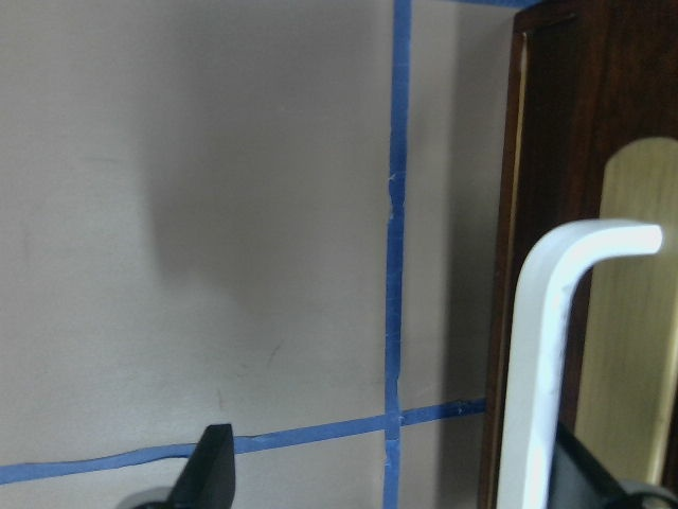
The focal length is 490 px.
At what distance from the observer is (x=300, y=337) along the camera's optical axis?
0.272m

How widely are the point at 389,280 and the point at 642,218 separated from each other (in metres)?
0.142

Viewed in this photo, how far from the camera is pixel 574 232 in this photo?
5.98 inches

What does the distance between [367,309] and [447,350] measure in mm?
61

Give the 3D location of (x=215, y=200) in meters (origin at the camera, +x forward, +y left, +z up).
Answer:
(0.245, 0.063, 0.028)

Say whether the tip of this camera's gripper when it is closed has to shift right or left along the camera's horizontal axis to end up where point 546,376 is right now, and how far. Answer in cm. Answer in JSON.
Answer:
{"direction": "right", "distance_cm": 4.8}

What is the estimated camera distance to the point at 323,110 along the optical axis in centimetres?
25.0

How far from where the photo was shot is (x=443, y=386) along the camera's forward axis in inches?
11.98

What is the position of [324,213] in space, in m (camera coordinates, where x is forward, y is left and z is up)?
(0.261, 0.009, 0.023)

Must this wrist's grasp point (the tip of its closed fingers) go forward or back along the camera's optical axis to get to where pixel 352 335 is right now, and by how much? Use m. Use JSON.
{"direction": "forward", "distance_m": 0.120}

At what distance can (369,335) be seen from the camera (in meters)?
0.283

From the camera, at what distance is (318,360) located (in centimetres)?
27.8

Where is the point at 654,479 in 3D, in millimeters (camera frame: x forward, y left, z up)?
(155, -99, -71)

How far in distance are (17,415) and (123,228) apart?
107 millimetres

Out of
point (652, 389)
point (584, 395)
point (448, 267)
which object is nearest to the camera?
point (652, 389)

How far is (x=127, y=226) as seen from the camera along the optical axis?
0.237 meters

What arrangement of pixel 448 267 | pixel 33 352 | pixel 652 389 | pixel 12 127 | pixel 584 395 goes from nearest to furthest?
pixel 652 389
pixel 584 395
pixel 12 127
pixel 33 352
pixel 448 267

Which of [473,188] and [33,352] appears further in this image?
[473,188]

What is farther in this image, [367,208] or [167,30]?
[367,208]

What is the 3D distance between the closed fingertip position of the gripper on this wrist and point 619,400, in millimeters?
82

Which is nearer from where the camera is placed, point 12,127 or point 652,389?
point 652,389

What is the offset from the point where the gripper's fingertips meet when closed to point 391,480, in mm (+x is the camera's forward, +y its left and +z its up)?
(148, -19, -83)

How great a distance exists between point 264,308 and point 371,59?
0.140m

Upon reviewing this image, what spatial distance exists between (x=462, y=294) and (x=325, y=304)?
0.276 feet

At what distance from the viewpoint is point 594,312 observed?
0.578 feet

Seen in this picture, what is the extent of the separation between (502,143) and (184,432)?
9.39 inches

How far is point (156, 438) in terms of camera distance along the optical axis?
0.262 meters
